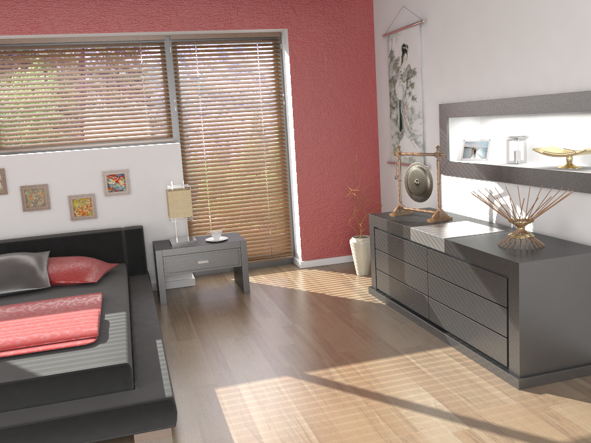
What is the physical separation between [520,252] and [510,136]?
1.31 meters

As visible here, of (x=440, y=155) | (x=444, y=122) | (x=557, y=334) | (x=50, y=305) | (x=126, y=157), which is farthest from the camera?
(x=126, y=157)

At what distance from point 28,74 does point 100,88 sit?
56cm

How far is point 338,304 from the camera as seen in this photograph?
4217mm

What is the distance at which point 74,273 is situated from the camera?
3939mm

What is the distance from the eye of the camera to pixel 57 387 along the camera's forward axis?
250 centimetres

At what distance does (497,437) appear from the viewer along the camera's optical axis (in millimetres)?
2405

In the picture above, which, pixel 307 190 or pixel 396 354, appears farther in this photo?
pixel 307 190

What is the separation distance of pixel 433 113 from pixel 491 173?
32.8 inches

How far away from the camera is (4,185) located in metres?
4.40

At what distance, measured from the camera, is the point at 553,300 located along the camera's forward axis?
2802 mm

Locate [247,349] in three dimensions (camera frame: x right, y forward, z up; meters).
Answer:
(-0.28, 3.47, -0.76)

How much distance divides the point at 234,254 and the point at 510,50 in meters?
2.42

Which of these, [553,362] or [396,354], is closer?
[553,362]

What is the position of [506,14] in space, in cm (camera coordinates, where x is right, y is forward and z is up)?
(124, 346, 122)

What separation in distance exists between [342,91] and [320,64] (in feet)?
1.01

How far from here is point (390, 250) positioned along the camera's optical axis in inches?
159

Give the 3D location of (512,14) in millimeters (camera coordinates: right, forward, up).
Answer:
(1259, 3412, 1202)

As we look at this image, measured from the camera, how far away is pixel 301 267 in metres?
5.29

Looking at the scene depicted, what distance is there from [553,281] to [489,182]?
1.15 metres

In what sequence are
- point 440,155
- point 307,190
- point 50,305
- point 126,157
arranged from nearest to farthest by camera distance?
point 50,305 → point 440,155 → point 126,157 → point 307,190

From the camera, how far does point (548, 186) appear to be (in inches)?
128
